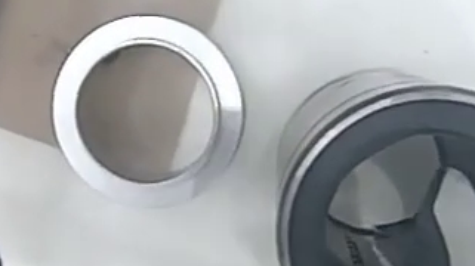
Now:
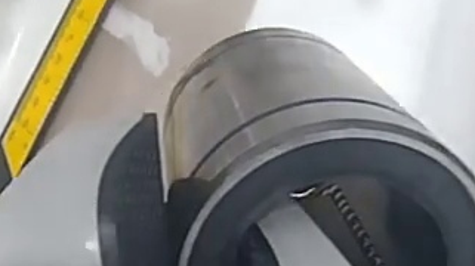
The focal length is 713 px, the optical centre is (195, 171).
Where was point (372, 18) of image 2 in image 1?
out of view
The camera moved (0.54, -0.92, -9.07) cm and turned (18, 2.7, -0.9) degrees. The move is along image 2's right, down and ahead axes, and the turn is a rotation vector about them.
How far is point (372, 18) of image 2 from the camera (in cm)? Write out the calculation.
In image 1: out of view, so can't triangulate
Estimated depth ≈ 28.9 cm
